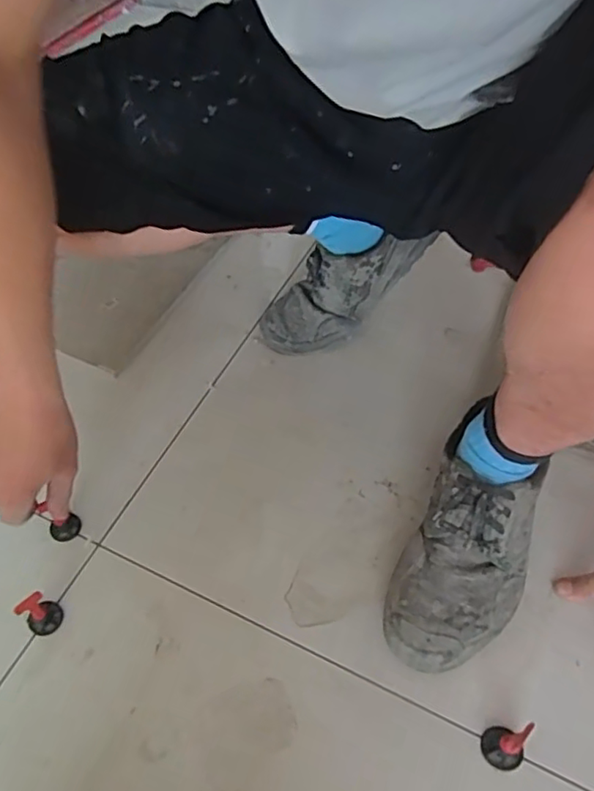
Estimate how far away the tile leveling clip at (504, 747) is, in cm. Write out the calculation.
Edges: (480, 735), (530, 735)
Real size ≈ 3.7 cm
Size in the image = 530 − 480 = 50 px
Focal length ≈ 580 px
Distance = focal length × real size ÷ size in the image = 580 × 3.7 ÷ 50 = 42.9 cm
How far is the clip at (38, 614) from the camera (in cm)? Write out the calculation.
Edges: (26, 597), (56, 631)
Real size ≈ 4.0 cm
Size in the image = √((56 − 26)² + (631 − 597)²) = 45 px
Distance = focal length × real size ÷ size in the image = 580 × 4.0 ÷ 45 = 51.6 cm
